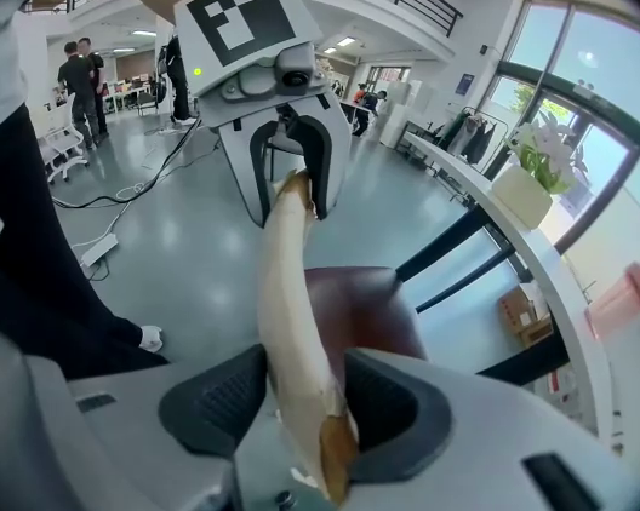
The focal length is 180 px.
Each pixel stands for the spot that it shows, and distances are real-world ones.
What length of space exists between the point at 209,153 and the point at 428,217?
253.8 centimetres

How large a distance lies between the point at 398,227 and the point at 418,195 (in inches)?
44.70

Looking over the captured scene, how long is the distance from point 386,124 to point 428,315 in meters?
4.482

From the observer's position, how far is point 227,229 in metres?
1.020

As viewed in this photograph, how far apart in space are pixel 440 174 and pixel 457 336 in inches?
145.84

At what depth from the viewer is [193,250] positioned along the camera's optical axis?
0.863 metres

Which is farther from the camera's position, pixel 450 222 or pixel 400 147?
pixel 400 147

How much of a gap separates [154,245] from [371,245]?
1.409m

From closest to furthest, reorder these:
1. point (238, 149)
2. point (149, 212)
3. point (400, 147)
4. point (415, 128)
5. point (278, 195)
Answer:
point (238, 149) < point (278, 195) < point (149, 212) < point (415, 128) < point (400, 147)

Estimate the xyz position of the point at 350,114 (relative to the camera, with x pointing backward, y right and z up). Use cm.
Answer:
(-98.6, 20.5, 89.0)

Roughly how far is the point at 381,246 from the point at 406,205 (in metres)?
0.982

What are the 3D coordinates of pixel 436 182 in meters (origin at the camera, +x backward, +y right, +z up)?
(-3.247, 2.377, 1.484)

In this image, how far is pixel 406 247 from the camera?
1.449m

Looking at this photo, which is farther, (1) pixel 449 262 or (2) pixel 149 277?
(1) pixel 449 262

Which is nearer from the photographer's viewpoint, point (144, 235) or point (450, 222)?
point (144, 235)

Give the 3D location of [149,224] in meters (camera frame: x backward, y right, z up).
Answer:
(-0.865, -1.056, 0.201)

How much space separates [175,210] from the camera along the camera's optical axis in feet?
3.250

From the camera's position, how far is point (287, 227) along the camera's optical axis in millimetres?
126

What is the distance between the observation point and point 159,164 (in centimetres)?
127.3

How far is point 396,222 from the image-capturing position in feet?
5.436

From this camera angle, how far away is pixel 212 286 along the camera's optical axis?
78.1 cm

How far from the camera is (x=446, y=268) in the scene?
1.477 meters

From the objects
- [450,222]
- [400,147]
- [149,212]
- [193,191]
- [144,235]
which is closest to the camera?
[144,235]
